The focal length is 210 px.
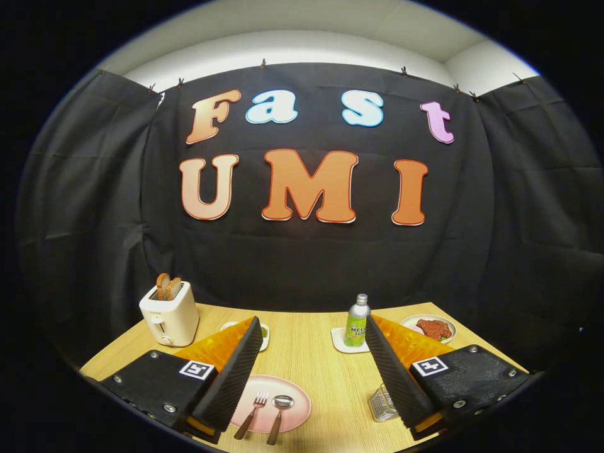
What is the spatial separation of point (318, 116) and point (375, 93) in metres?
0.31

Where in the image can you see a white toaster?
[170,313]

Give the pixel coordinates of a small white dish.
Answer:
(263, 336)

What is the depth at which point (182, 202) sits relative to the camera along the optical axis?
2.518ft

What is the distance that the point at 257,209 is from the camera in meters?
0.74

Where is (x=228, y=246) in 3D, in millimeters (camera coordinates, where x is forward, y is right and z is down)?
(764, -288, 86)

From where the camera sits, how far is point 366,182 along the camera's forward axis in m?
0.72

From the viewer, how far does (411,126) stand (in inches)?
27.00

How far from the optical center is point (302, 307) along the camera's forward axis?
30.18 inches

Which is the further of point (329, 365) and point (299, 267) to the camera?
point (299, 267)

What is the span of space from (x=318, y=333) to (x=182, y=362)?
1.860ft

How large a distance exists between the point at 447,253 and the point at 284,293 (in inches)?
28.11

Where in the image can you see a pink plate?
[296, 395]

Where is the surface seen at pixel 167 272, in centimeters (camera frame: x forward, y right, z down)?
(80.0, -63.8, 23.9)

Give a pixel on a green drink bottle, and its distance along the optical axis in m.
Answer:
(356, 322), 0.436 m

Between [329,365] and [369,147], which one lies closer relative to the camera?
[329,365]

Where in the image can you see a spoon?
(278,415)

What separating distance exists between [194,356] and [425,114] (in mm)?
1081

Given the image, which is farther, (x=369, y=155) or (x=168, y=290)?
(x=369, y=155)

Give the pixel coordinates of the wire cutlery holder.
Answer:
(382, 404)

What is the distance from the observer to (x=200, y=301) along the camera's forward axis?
0.81m

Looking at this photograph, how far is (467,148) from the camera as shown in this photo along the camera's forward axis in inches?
26.53

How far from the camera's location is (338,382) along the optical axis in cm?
32.3
